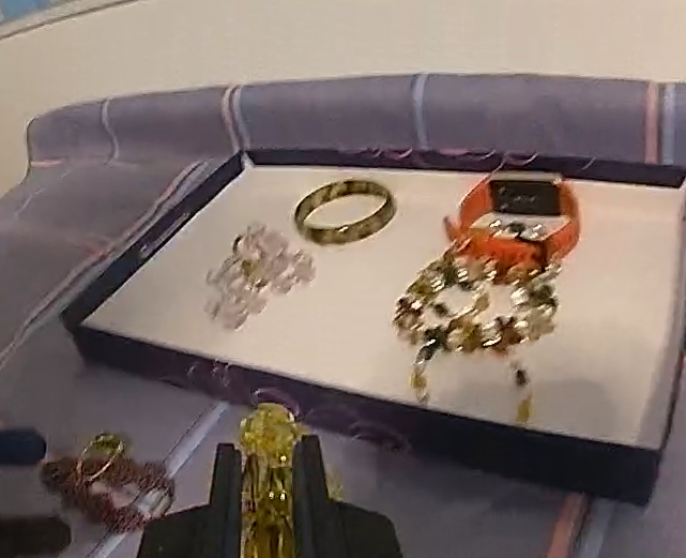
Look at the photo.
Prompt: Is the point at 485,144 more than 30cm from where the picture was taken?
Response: Yes.

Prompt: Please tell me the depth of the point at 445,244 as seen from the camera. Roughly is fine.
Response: About 36cm.

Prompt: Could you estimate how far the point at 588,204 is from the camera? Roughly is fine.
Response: It's roughly 35cm from the lens.

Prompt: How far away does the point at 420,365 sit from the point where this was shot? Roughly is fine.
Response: I'd estimate 29cm.

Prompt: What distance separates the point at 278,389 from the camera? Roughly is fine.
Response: Its depth is about 27cm.

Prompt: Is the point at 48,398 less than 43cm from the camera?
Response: Yes.

